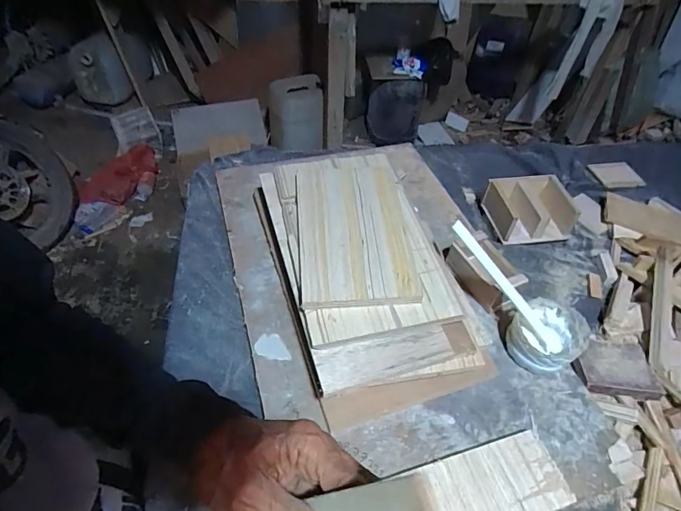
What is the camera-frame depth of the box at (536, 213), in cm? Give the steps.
Edges: (483, 209), (577, 209)
Real size across the view ≈ 17.1 cm
Size in pixels = 577 - 483 = 94 px
Focal length ≈ 420 px
Depth = focal length × real size / size in pixels = 420 × 17.1 / 94 = 76.4 cm
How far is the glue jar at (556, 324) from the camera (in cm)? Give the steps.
Edges: (505, 335), (590, 335)
Real size across the view ≈ 11.5 cm
Size in pixels = 590 - 505 = 85 px
Depth = focal length × real size / size in pixels = 420 × 11.5 / 85 = 56.8 cm
